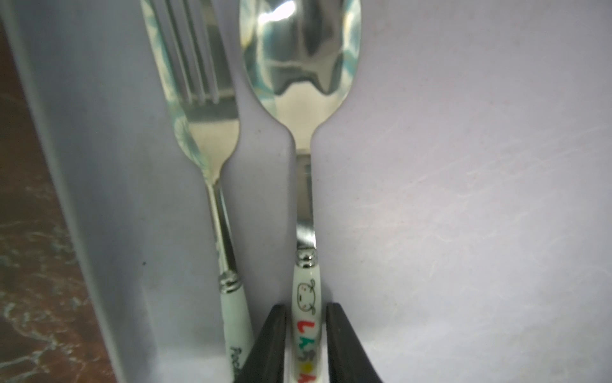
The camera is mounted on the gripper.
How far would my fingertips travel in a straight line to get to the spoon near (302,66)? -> 3.6 inches.
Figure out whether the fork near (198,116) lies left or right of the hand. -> Left.
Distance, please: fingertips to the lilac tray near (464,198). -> 3.2 inches.
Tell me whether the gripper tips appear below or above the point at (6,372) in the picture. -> Above.
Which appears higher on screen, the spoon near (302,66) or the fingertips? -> The spoon near (302,66).
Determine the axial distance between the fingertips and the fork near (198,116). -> 0.6 inches.
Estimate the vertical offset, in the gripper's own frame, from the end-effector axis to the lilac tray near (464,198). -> 1.7 inches up.
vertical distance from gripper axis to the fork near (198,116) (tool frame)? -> 3.0 inches up.
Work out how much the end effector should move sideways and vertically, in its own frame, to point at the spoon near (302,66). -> 0.1 inches left; 3.6 inches up.
